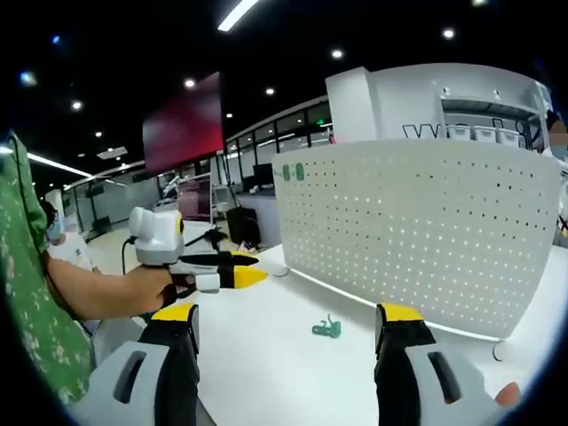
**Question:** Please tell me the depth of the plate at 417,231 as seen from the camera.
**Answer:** 28 cm

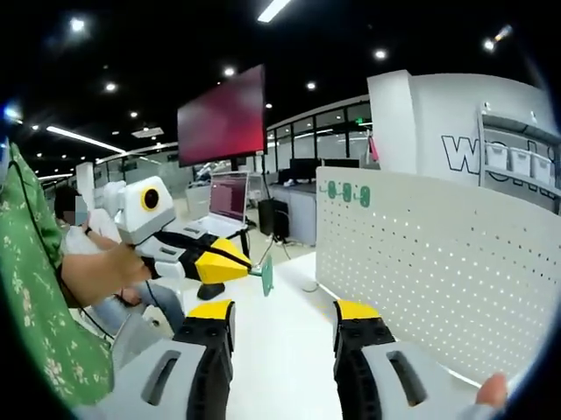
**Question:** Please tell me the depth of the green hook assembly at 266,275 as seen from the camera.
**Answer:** 16 cm

